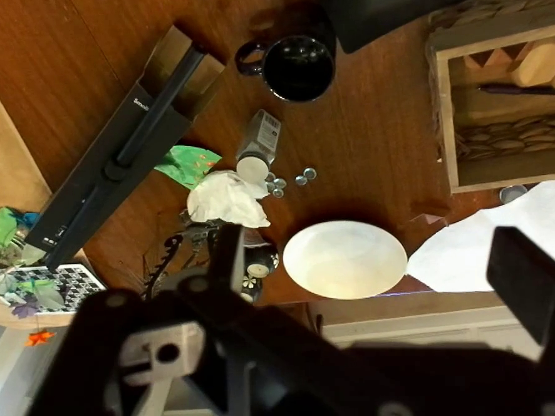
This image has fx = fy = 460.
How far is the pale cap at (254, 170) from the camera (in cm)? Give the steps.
Physical size ≈ 4.3 cm
Edges: (236, 163), (267, 175)
Apparent size = √((267 - 236)² + (175 - 163)²) = 33 px
Distance = focal length × physical size / apparent size = 460 × 4.3 / 33 = 59.9 cm
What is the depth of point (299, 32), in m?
0.487
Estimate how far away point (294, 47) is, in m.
0.570
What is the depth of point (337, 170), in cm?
71.9
